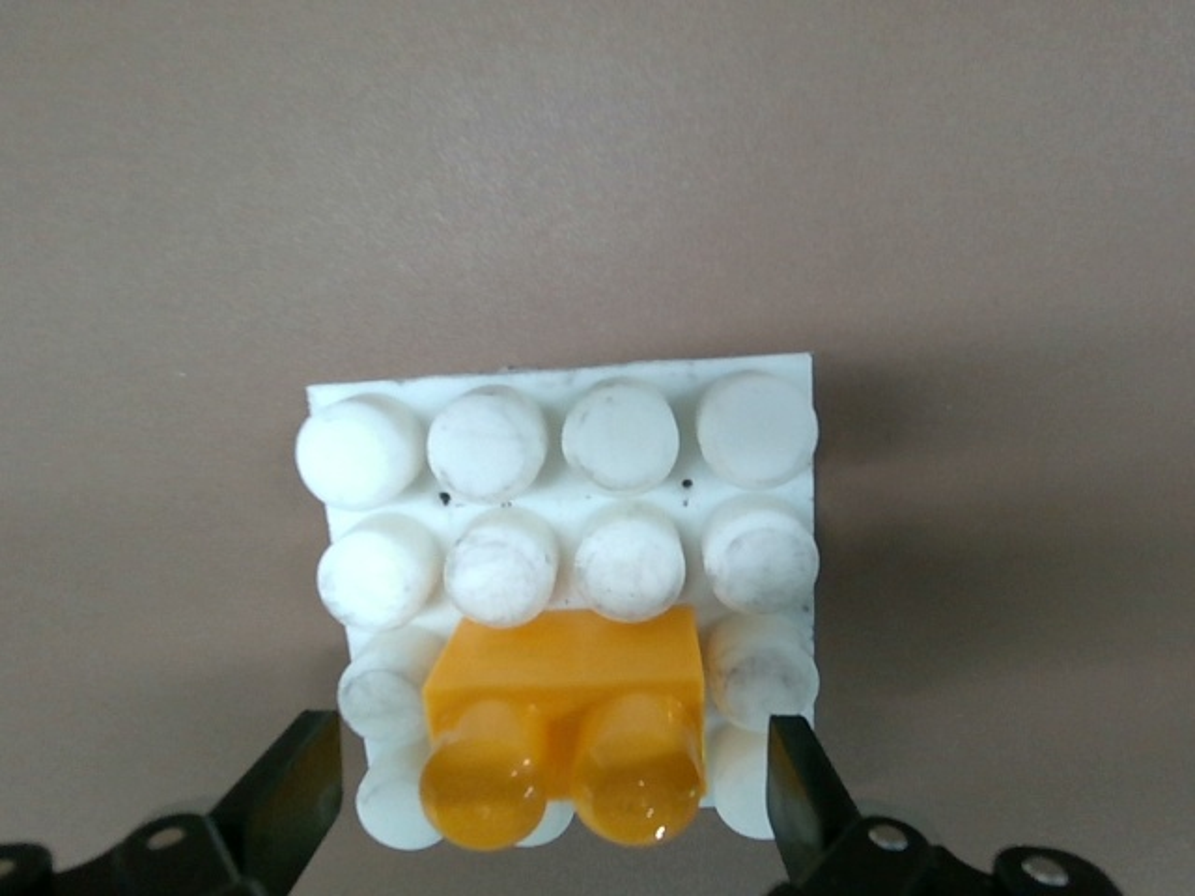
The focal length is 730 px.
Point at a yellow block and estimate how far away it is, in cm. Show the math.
Position in the image: (574, 704)
Edges: (430, 731), (701, 725)
Size in the image = sqrt((701 - 430)**2 + (731 - 725)**2) = 271 px
Actual size ~ 5.9 cm
Depth = focal length * actual size / size in the image = 730 * 5.9 / 271 = 15.9 cm
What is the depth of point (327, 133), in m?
0.171
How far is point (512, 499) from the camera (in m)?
0.175
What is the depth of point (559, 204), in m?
0.173
